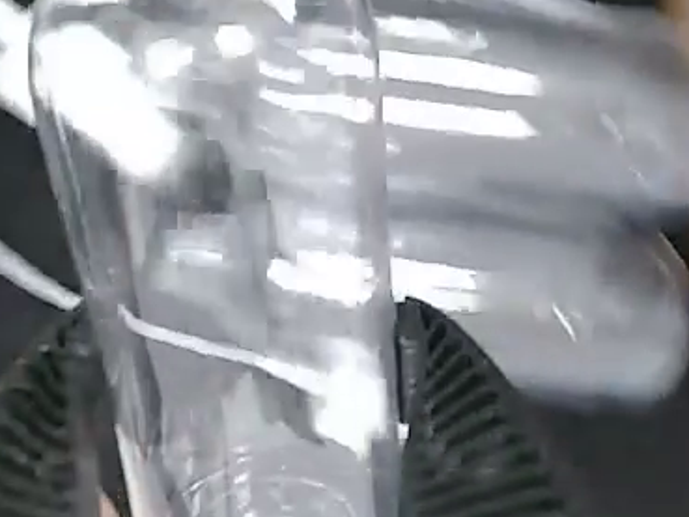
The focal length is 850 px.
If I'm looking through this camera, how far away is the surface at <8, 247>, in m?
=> 0.196 meters
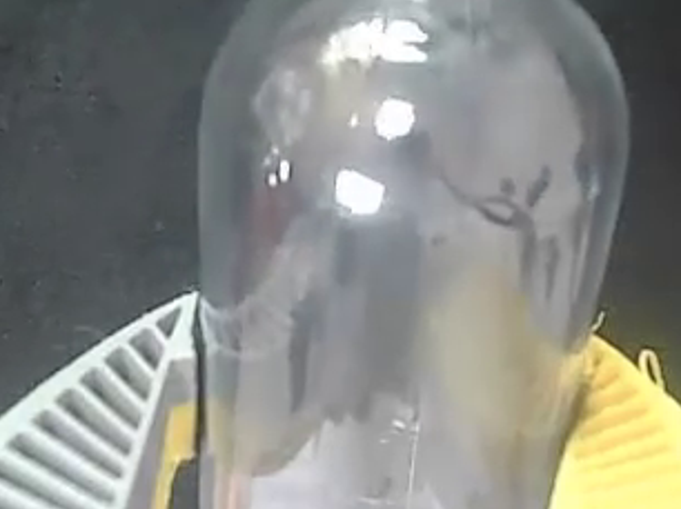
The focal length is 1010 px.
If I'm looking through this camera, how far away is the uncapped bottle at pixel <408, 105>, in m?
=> 0.090 meters
